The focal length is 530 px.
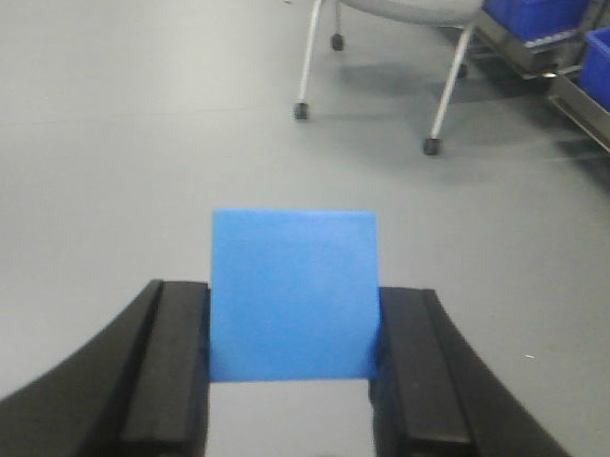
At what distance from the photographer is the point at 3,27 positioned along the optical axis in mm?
1995

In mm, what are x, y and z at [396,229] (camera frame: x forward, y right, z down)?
(1476, 250, 3)

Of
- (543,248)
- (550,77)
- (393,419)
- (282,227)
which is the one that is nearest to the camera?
(393,419)

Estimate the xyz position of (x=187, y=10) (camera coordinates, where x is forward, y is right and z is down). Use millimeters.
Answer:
(2196, -494, -921)

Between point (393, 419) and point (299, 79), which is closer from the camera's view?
point (393, 419)

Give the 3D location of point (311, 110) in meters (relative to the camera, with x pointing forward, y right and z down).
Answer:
(1.802, 0.022, -0.404)

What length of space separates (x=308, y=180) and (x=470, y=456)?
4.936 feet

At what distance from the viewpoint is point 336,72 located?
1974 millimetres

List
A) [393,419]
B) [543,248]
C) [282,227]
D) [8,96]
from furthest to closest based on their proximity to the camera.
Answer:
1. [8,96]
2. [543,248]
3. [282,227]
4. [393,419]

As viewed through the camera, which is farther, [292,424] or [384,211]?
[384,211]

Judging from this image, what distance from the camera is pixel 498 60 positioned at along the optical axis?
2.128 m

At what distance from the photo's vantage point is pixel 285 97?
1838mm

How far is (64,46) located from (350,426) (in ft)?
5.506

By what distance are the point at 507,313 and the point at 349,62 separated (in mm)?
1133

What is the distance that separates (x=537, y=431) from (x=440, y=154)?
168.8 centimetres

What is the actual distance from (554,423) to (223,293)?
124.4 centimetres

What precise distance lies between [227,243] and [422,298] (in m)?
0.047

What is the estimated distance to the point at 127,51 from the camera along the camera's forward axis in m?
1.941

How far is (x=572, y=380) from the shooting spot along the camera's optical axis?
1.232 meters

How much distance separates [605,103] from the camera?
1.552 metres

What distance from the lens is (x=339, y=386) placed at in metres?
1.190

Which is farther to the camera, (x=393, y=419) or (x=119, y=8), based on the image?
(x=119, y=8)

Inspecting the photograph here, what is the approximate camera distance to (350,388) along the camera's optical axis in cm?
118.9
